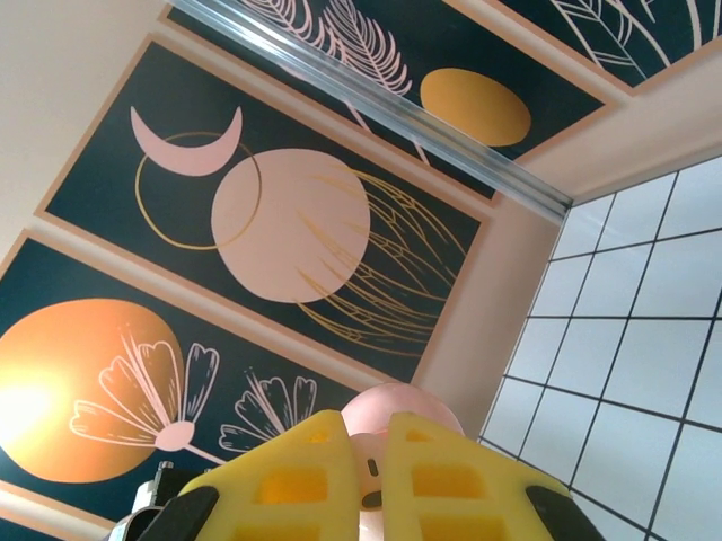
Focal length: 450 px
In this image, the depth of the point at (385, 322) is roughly seventy-three centimetres.
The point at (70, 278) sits sixty-four centimetres from the camera.
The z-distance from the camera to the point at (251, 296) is sixty-nine centimetres.
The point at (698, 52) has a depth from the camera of forty-four centimetres.
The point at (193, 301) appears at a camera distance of sixty-seven centimetres.
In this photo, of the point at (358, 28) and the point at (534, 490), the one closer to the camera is the point at (534, 490).
